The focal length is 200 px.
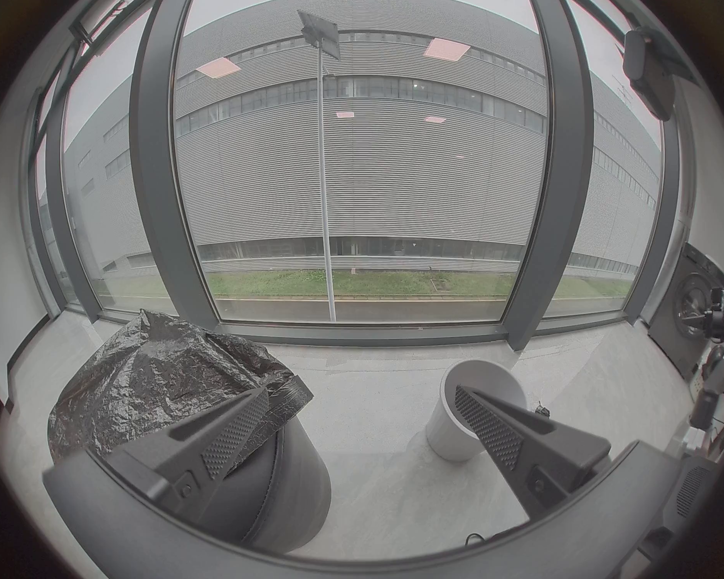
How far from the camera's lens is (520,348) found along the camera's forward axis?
749mm

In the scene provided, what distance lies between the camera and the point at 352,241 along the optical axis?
2.193 ft

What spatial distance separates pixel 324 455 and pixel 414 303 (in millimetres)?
620

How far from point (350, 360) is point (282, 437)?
596 mm

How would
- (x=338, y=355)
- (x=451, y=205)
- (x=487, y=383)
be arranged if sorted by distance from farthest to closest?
(x=338, y=355) > (x=451, y=205) > (x=487, y=383)

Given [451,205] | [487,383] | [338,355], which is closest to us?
[487,383]

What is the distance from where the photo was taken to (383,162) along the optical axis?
542mm

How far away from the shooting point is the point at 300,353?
760 millimetres

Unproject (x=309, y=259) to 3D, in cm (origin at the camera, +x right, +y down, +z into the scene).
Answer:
(-18.8, -10.8, 69.6)

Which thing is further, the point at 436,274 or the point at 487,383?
the point at 436,274

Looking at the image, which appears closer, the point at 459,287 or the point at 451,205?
the point at 451,205

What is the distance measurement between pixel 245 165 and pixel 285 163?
0.140 metres

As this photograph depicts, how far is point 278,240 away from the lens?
25.82 inches

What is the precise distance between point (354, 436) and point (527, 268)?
89.4 centimetres

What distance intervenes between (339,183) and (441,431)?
73.3 cm

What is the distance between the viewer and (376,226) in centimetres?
64.6

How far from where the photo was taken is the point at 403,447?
47.1 centimetres

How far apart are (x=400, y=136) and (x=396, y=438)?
0.889m

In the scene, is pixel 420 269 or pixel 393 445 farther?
pixel 420 269

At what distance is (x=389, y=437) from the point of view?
0.499 metres

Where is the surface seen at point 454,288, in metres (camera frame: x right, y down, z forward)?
(0.376, -0.005, 0.769)

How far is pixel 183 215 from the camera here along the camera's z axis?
55.9 cm

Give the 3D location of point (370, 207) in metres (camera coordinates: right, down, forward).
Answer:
(0.028, -0.262, 0.612)
